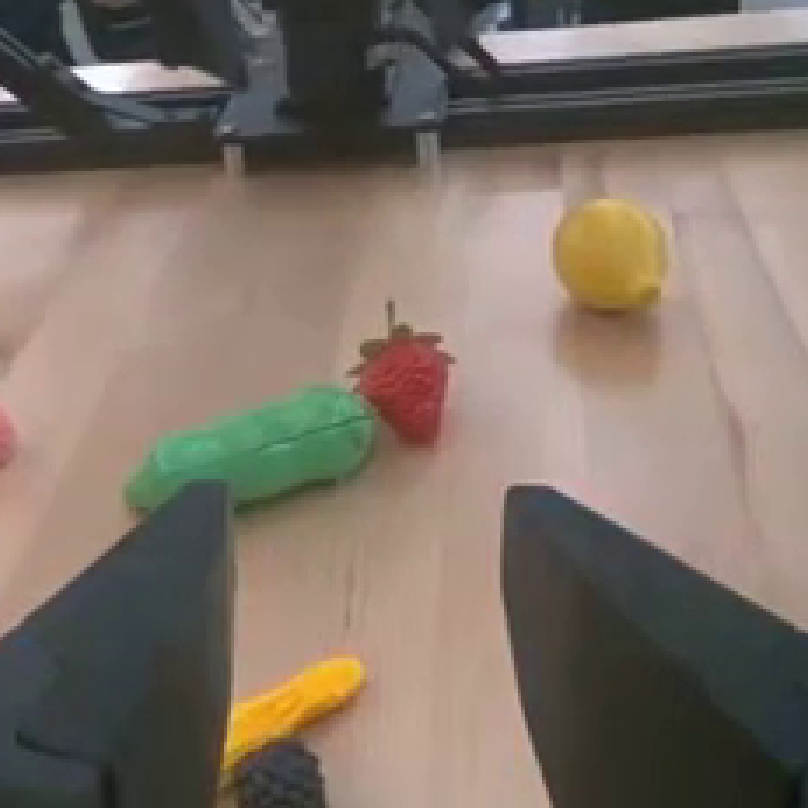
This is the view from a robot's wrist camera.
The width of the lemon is 43 millimetres.
